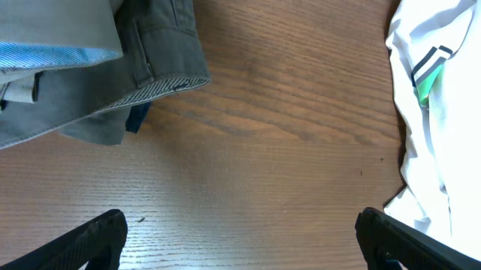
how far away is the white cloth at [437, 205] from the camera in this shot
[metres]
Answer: 0.33
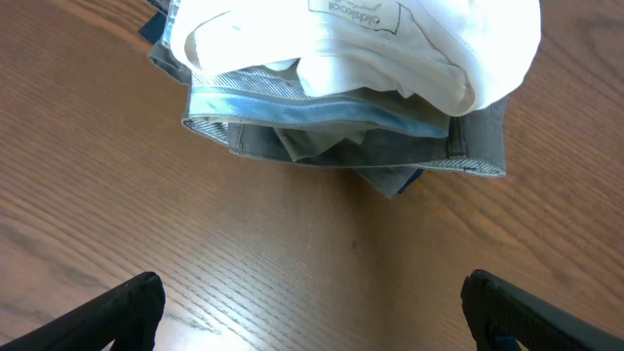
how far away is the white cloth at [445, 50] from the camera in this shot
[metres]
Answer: 0.19
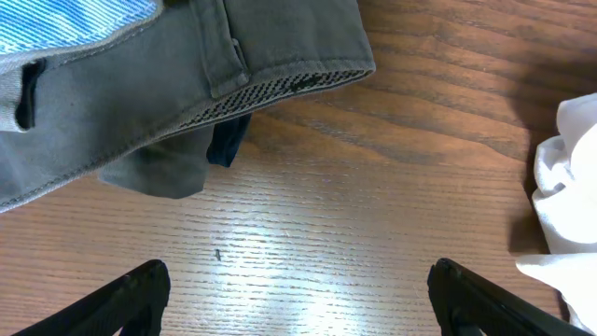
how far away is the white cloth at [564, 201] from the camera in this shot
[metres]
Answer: 0.17
